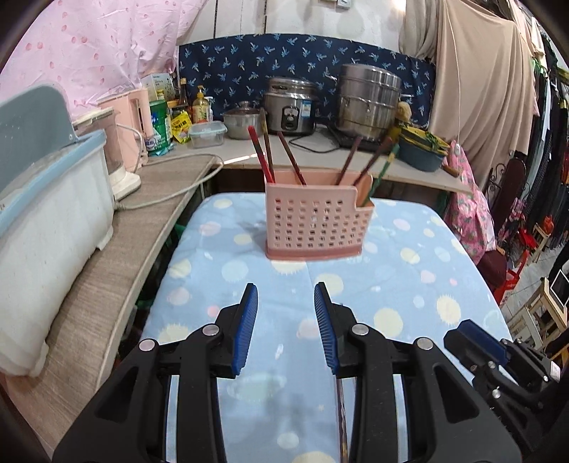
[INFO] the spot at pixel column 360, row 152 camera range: 81.4 centimetres
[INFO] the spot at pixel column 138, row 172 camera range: 52.1 centimetres
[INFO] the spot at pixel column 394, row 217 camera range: 51.6 centimetres
